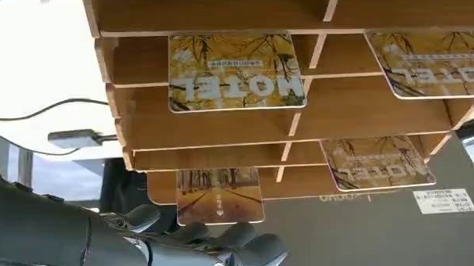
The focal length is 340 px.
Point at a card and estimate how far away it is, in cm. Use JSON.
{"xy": [219, 199], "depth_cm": 21.9}
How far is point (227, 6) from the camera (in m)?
0.15
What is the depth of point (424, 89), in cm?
13.1
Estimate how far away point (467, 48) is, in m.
0.14
